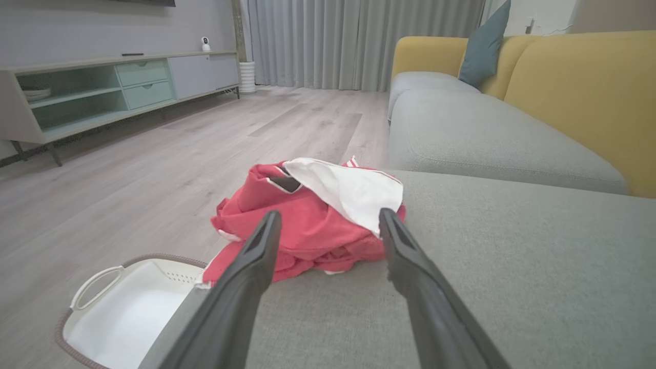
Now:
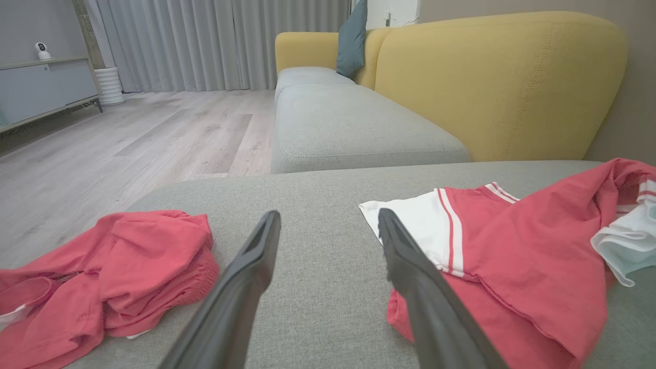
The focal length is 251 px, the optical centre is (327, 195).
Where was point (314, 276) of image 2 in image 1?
[481, 267]
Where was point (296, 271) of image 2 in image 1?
[462, 259]
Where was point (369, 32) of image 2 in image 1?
[507, 39]
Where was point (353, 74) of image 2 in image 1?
[479, 82]
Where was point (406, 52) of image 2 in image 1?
[555, 63]
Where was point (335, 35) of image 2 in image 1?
[463, 40]
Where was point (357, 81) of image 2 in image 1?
[483, 90]
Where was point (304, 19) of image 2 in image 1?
[429, 23]
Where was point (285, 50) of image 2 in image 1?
[405, 54]
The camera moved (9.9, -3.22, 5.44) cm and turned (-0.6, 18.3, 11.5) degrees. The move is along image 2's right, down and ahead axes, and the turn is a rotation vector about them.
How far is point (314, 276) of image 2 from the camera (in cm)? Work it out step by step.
In image 1: (481, 267)
Lens distortion: small
Corrected for the turn = (481, 267) rotated by (0.6, -18.3, -11.5) degrees = (395, 234)
Parallax in x = 395 − 314 = 81 px
Pixels from centre = 395 − 327 = 68 px
Depth = (focal length × move right − pixels from centre × move ahead) ÷ parallax = (251 × 9.9 − 68 × 5.44) ÷ 81 = (2484.9 − 369.92) ÷ 81 = 2114.98 ÷ 81 = 26.1 cm
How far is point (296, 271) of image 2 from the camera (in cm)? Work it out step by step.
In image 1: (462, 259)
Lens distortion: small
Corrected for the turn = (462, 259) rotated by (0.6, -18.3, -11.5) degrees = (380, 232)
Parallax in x = 380 − 296 = 84 px
Pixels from centre = 380 − 327 = 53 px
Depth = (focal length × move right − pixels from centre × move ahead) ÷ parallax = (251 × 9.9 − 53 × 5.44) ÷ 84 = (2484.9 − 288.32) ÷ 84 = 2196.58 ÷ 84 = 26.1 cm
